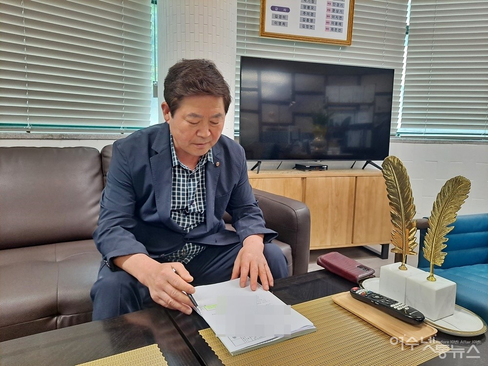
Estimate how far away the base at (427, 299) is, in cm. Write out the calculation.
Opposite edges: (405, 296), (455, 296)
True span across the view ≈ 12.5 cm
Apparent span = 455 - 405 = 50 px
Focal length ≈ 340 px
Depth = focal length · true span / apparent span = 340 · 12.5 / 50 = 85.0 cm
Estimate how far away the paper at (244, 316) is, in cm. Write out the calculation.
Opposite edges: (190, 295), (316, 328)
True span across the view ≈ 32.2 cm
Apparent span = √((316 - 190)² + (328 - 295)²) = 130 px
Depth = focal length · true span / apparent span = 340 · 32.2 / 130 = 84.2 cm
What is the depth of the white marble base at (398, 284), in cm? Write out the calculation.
Opposite edges: (379, 292), (426, 272)
True span across the view ≈ 13.6 cm
Apparent span = √((426 - 379)² + (292 - 272)²) = 51 px
Depth = focal length · true span / apparent span = 340 · 13.6 / 51 = 90.7 cm
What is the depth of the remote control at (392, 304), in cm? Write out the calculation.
Opposite edges: (351, 288), (424, 322)
True span across the view ≈ 20.0 cm
Apparent span = √((424 - 351)² + (322 - 288)²) = 81 px
Depth = focal length · true span / apparent span = 340 · 20.0 / 81 = 84.0 cm
